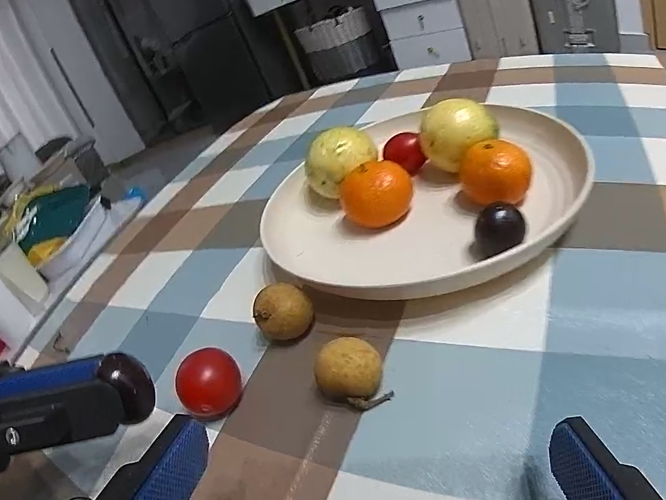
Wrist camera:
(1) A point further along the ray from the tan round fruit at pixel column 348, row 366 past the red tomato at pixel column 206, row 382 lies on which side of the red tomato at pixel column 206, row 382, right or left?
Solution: Left
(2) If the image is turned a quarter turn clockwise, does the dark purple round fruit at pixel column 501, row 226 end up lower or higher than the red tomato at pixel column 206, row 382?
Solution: Lower
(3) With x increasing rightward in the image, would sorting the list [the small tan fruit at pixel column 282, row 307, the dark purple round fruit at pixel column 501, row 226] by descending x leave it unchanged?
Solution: No
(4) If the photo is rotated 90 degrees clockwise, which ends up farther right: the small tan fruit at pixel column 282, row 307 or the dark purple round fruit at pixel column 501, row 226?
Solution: The dark purple round fruit
